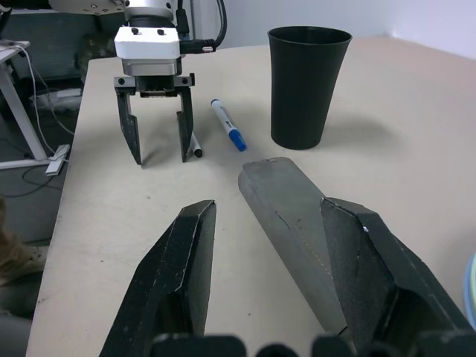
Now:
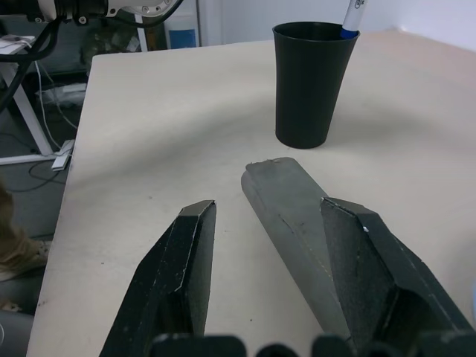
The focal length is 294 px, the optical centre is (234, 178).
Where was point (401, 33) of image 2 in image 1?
[393, 39]
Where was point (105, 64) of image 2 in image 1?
[101, 68]
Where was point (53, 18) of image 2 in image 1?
moved
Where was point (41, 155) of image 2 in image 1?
[35, 159]
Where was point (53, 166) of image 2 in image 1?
[47, 171]
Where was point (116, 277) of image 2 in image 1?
[115, 275]
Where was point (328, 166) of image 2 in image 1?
[323, 166]
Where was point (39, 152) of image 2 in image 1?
[33, 157]
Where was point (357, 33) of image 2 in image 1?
[349, 36]
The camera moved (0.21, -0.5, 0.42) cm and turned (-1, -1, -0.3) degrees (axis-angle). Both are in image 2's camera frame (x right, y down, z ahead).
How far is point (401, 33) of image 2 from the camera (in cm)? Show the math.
Match in image 1: (393, 39)
Lens distortion: small
Corrected for the turn = (393, 39) rotated by (1, 1, 0.3) degrees = (402, 32)
Parallax in x = 402 - 401 = 1 px, too small to triangulate
Depth ≈ 73.1 cm
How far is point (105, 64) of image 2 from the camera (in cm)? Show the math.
Match in image 1: (101, 68)
Lens distortion: small
Corrected for the turn = (101, 68) rotated by (1, 1, 0.3) degrees = (107, 62)
Parallax in x = 107 - 105 = 2 px, too small to triangulate
Depth ≈ 57.3 cm
